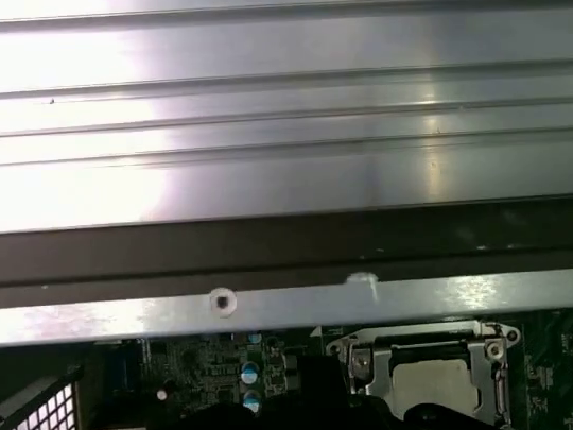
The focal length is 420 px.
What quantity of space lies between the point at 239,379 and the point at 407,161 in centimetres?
15.4

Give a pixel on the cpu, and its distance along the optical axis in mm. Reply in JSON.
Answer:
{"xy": [435, 384], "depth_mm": 212}

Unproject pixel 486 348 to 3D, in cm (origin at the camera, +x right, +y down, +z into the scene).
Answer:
(10.3, 6.9, 21.4)

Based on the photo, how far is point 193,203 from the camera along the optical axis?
24.3 centimetres

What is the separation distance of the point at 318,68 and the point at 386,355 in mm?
161

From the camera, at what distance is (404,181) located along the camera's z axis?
0.810 ft

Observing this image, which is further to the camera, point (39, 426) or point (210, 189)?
point (210, 189)

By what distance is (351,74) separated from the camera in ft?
0.80

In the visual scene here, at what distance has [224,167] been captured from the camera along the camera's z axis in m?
0.24

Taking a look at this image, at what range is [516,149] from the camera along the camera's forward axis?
9.85 inches

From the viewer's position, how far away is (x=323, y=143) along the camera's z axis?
0.811 ft

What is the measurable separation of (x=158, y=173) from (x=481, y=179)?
19.0 centimetres

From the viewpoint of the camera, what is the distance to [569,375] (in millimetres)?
221

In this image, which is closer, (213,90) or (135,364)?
(135,364)

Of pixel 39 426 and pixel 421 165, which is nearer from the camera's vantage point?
pixel 39 426

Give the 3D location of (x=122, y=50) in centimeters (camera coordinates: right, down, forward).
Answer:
(-9.3, -9.3, 23.7)

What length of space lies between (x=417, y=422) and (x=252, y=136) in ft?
0.58

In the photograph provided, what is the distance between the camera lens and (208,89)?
241 mm
